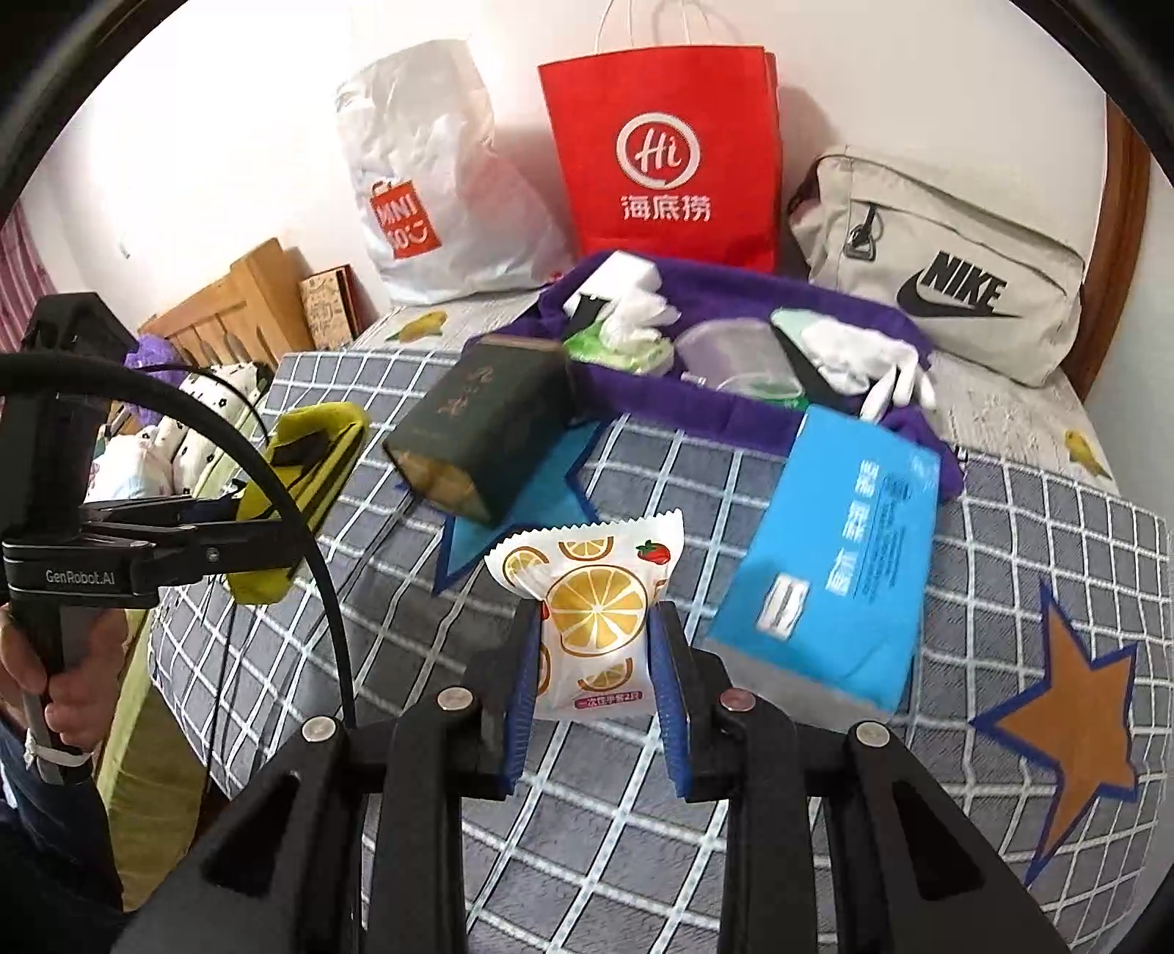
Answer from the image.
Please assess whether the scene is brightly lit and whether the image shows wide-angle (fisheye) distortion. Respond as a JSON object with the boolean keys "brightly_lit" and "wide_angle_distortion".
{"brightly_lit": true, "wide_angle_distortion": true}
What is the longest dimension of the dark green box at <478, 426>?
5.5 inches
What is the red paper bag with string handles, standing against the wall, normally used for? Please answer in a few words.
Carrying purchased goods or food
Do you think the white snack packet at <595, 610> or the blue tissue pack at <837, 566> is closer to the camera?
The white snack packet
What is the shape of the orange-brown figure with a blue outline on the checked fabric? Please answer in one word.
Star
